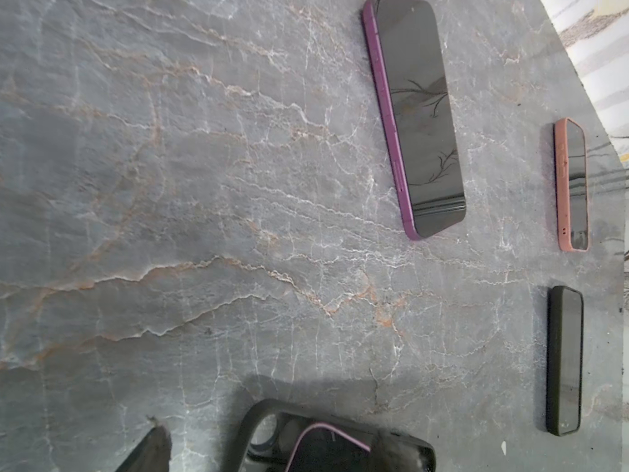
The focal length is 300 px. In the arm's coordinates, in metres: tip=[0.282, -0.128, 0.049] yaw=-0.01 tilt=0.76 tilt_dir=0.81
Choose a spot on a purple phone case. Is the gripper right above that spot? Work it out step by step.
Purple phone case: pixel (371, 25)
Going straight down, the gripper lands at: (212, 401)
Offset right in the picture ≈ 0.096 m
Offset up in the picture ≈ 0.193 m
Picture right, in the arm's axes = (cos(yaw), sin(yaw)) = (cos(-0.01), sin(-0.01)) = (1.000, -0.010)
Picture up, in the arm's axes = (-sin(yaw), cos(yaw)) = (0.010, 1.000)
Move = offset right × picture right + offset up × picture up = 0.096 × (1.000, -0.010) + 0.193 × (0.010, 1.000) = (0.098, 0.192) m
Target = tip + move = (0.282, -0.128) + (0.098, 0.192) = (0.380, 0.064) m
Distance to move = √(0.098² + 0.192²) = 0.216 m
Lined up (within 0.02 m)? 0.216 ≥ 0.02, so no
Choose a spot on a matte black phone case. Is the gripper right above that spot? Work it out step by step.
Matte black phone case: pixel (555, 299)
Going straight down, the gripper lands at: (212, 401)
Offset right in the picture ≈ 0.391 m
Offset up in the picture ≈ 0.032 m
Picture right, in the arm's axes = (cos(yaw), sin(yaw)) = (cos(-0.01), sin(-0.01)) = (1.000, -0.010)
Picture up, in the arm's axes = (-sin(yaw), cos(yaw)) = (0.010, 1.000)
Move = offset right × picture right + offset up × picture up = 0.391 × (1.000, -0.010) + 0.032 × (0.010, 1.000) = (0.391, 0.028) m
Target = tip + move = (0.282, -0.128) + (0.391, 0.028) = (0.673, -0.100) m
Distance to move = √(0.391² + 0.028²) = 0.392 m
Lined up (within 0.02 m)? 0.392 ≥ 0.02, so no
